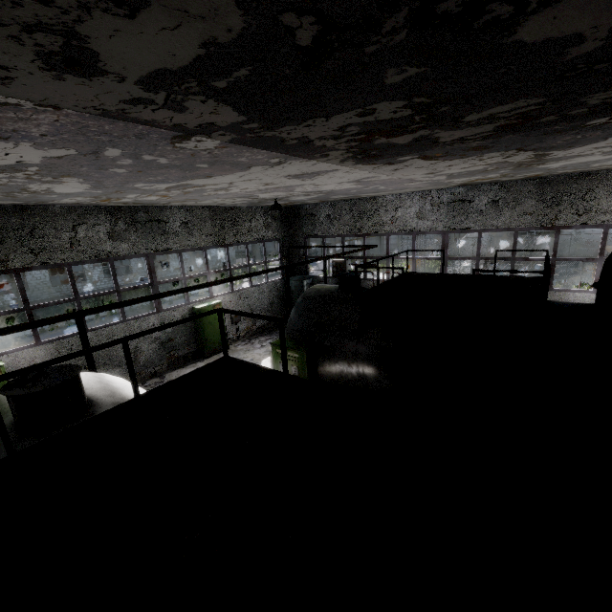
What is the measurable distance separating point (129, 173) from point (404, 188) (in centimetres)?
1018

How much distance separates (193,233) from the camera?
13.7 metres

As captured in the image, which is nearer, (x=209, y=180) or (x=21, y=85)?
(x=21, y=85)

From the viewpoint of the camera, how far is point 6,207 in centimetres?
886

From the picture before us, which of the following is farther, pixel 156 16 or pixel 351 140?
pixel 351 140

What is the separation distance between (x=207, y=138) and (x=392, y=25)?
2679 mm

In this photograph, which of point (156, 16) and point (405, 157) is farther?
point (405, 157)

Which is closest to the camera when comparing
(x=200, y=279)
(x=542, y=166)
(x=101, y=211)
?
(x=542, y=166)

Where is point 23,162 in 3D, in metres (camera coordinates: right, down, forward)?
(-4.02, -2.05, 4.35)

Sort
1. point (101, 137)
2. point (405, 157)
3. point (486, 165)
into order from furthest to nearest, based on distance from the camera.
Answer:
point (486, 165), point (405, 157), point (101, 137)

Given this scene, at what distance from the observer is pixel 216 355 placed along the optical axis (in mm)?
14727

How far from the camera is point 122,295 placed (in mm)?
31484

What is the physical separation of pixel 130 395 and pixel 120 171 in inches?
153

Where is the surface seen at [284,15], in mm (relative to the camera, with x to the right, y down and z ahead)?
(-119, -1604, 1691)

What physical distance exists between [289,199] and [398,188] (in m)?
4.65

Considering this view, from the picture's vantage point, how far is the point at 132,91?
2.45m

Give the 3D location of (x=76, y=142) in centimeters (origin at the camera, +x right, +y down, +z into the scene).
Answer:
(-274, -195, 366)

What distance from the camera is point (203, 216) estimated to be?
1404cm

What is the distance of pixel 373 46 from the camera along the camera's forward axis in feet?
6.73

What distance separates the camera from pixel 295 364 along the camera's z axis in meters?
8.66

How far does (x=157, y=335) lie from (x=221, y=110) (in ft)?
38.4

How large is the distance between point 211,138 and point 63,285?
111ft

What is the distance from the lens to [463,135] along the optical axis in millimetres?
4543
